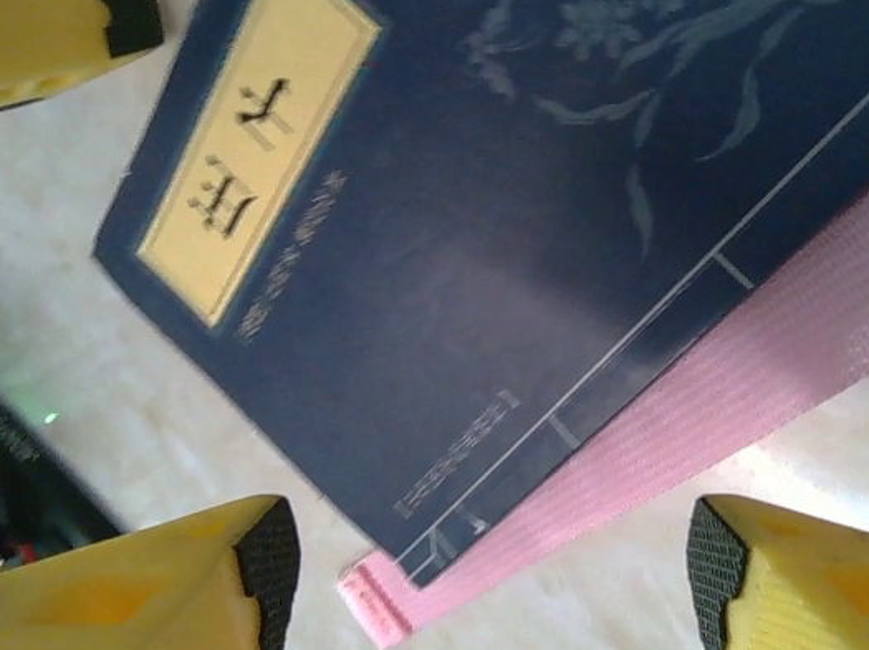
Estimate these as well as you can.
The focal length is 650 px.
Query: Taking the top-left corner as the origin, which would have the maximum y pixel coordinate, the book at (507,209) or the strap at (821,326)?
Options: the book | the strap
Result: the strap
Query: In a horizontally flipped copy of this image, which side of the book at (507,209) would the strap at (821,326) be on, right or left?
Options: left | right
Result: left
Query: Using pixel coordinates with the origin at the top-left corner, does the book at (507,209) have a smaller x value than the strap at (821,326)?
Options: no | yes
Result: yes
